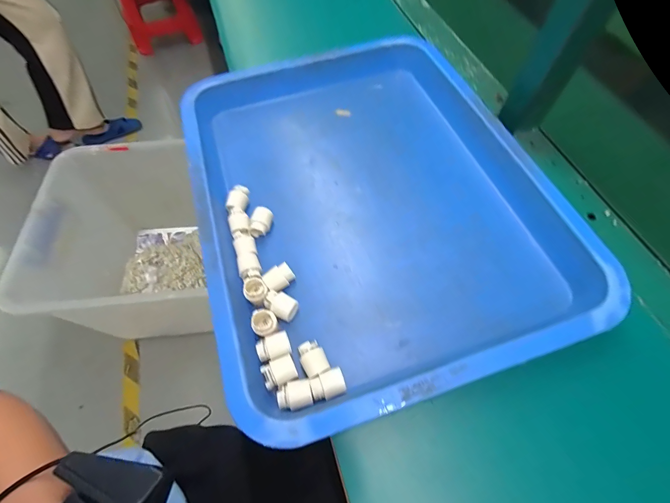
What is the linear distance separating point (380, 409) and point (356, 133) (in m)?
0.319

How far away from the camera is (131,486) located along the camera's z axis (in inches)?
8.28

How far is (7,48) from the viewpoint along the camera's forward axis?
115.9 centimetres

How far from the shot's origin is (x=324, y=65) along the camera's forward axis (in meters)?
0.456

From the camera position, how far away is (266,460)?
0.356 m

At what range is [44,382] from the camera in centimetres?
93.8

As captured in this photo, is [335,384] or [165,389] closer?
[335,384]

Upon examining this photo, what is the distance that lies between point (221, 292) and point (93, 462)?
13.8 cm

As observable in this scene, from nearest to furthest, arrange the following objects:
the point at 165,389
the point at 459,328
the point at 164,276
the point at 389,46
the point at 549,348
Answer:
the point at 549,348
the point at 459,328
the point at 389,46
the point at 164,276
the point at 165,389

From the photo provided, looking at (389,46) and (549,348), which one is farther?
(389,46)

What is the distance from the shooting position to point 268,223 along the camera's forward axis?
0.341 metres

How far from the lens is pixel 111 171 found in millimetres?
1024

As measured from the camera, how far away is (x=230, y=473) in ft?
1.153

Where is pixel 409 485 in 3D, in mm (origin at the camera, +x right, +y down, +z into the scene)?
(86, 271, 386)

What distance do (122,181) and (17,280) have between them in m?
0.442

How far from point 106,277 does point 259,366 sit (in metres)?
0.917

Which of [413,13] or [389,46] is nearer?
[389,46]

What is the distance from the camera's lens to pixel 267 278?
309mm

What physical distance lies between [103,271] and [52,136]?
2.717 ft

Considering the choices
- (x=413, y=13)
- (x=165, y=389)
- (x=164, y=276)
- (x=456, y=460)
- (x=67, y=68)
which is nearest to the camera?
(x=456, y=460)

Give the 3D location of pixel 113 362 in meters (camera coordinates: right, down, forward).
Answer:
(-0.669, 0.333, 1.003)

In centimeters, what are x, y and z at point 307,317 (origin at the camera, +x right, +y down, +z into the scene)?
(-2.5, 6.0, 30.4)

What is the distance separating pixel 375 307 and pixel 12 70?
1712 millimetres
